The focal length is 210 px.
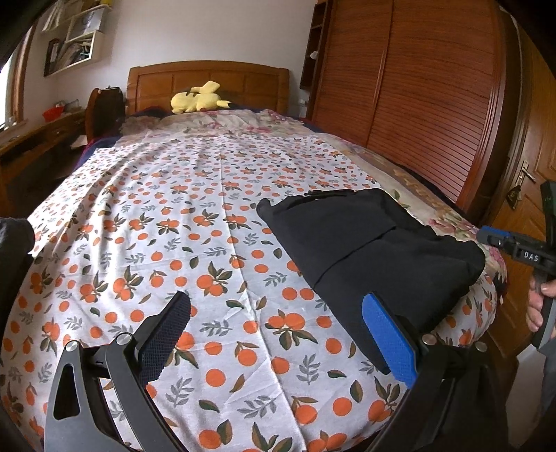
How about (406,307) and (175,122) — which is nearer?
(406,307)

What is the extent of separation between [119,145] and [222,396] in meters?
1.218

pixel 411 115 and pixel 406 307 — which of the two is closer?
pixel 406 307

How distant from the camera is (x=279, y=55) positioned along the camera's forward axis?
1559 mm

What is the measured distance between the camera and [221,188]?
538 millimetres

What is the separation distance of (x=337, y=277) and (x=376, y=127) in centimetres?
115.9

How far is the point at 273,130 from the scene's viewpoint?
1271 millimetres

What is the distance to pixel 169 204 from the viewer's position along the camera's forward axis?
1.464 feet

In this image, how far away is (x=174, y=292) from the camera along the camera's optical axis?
268mm

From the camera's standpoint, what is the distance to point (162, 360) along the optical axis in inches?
2.75

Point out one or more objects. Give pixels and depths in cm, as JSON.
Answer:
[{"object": "yellow plush toy", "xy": [198, 99], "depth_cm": 136.5}, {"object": "garment", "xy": [375, 250], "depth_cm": 26.2}, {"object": "wooden headboard", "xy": [246, 84], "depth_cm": 158.5}, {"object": "louvred wooden wardrobe", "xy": [417, 104], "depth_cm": 74.7}]

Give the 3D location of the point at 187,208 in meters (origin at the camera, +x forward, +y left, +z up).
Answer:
(0.443, 0.198, 0.057)

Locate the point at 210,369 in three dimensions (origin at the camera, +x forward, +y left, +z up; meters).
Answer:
(0.188, 0.071, -0.144)

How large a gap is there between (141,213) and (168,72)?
67.69 inches

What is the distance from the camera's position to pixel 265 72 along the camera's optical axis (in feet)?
5.232

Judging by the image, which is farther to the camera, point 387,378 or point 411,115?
point 411,115

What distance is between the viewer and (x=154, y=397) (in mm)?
140

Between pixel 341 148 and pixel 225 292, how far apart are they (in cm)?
87.8
